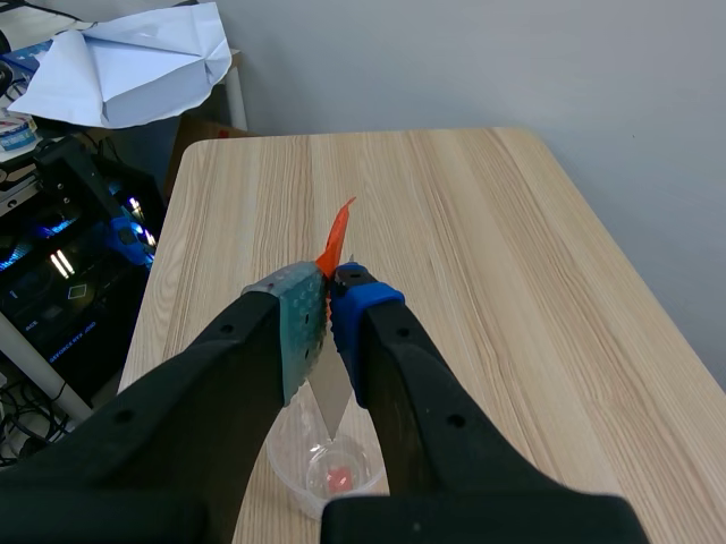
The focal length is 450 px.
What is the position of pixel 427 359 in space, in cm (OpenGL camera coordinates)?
(1.0, -1.6, -8.1)

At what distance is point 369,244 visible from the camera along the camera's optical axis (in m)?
0.574

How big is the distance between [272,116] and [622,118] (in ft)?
2.387

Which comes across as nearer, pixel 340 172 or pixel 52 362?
pixel 340 172

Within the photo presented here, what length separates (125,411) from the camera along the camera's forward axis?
65 millimetres

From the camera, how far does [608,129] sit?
28.21 inches

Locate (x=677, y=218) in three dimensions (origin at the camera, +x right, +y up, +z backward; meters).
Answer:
(0.530, 0.088, -0.756)

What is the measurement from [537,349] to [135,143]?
1.127m

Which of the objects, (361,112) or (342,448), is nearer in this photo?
(342,448)

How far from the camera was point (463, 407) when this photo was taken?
0.069 m

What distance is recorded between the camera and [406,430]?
0.234ft

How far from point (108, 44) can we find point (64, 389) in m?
0.722

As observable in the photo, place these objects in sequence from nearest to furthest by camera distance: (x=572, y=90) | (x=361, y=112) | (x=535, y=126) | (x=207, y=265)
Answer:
1. (x=207, y=265)
2. (x=572, y=90)
3. (x=535, y=126)
4. (x=361, y=112)

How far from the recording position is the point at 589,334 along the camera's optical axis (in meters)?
0.485

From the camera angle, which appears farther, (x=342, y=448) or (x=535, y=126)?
(x=535, y=126)

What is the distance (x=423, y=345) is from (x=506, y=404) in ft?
1.248

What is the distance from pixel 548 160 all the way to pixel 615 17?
0.212 m

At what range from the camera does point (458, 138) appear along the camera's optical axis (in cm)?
75.3

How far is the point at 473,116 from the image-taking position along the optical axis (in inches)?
31.99

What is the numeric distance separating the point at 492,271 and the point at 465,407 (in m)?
0.496

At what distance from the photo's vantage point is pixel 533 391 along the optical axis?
43.8 cm

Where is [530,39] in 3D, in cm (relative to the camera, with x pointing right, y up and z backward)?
(25.0, 36.1, -68.8)

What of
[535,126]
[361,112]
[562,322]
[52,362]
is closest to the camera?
[562,322]
